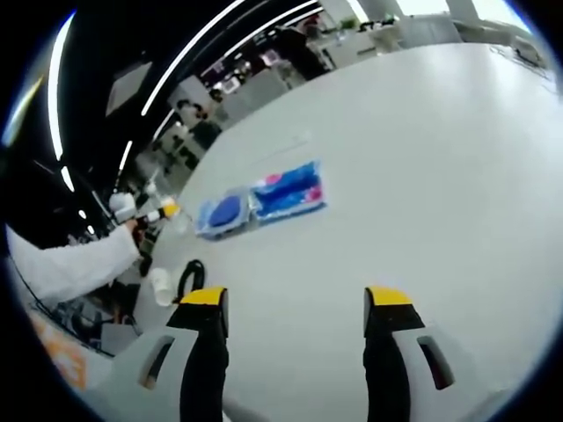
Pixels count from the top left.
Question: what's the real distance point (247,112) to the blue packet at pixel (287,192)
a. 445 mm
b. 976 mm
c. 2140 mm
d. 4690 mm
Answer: b

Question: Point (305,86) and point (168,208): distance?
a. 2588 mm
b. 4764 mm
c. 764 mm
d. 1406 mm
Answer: c

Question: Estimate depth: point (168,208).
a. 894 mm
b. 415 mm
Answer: b

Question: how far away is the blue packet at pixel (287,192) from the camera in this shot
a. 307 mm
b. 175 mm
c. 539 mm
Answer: a

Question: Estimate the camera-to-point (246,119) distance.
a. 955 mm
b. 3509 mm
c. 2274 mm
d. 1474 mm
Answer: a

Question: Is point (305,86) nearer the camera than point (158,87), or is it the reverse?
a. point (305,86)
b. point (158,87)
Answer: a

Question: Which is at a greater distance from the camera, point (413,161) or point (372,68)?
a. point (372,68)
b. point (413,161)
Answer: a

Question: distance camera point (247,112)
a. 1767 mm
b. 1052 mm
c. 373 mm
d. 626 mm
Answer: b

